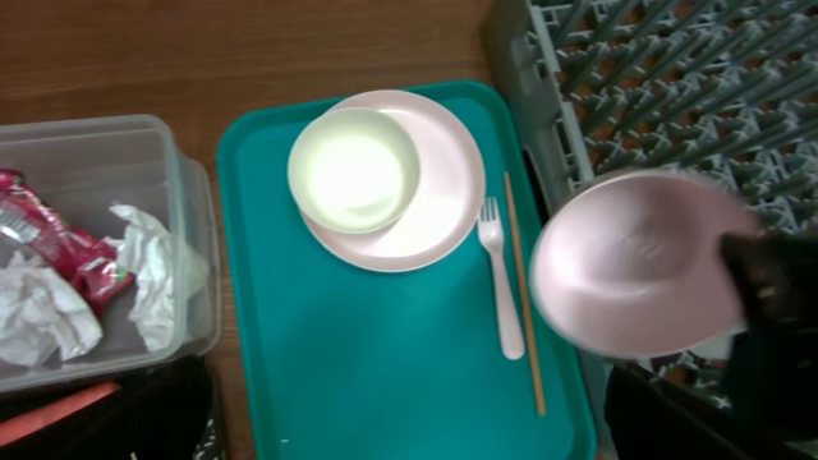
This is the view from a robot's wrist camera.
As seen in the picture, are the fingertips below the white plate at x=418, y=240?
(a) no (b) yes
b
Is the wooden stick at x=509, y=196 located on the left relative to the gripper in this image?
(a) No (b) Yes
a
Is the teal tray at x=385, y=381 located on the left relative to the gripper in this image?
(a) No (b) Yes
b
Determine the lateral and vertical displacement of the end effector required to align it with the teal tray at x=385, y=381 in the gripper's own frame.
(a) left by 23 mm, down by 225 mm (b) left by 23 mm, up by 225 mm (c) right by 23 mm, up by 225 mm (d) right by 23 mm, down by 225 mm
a
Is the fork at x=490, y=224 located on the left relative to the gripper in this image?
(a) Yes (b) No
b
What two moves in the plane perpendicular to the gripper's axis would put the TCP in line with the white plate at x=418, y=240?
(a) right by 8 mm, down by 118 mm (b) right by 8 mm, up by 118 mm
a
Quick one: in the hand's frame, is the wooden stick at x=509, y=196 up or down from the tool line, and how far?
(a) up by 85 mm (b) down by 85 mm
b
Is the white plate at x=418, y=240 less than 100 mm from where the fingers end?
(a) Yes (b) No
b
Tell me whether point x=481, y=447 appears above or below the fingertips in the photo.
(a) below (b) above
a
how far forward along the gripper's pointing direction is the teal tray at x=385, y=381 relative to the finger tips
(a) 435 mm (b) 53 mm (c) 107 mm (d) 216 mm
d
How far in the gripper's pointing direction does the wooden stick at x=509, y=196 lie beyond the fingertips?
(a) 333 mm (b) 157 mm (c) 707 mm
a
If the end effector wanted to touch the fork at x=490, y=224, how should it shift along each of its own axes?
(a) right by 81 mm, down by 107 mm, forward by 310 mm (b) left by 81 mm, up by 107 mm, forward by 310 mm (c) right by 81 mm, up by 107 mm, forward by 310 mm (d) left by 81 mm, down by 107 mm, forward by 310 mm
a
